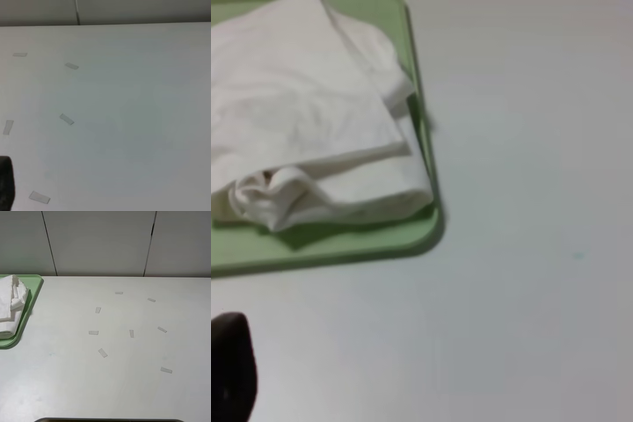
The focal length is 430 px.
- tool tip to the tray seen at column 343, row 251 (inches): 9.0
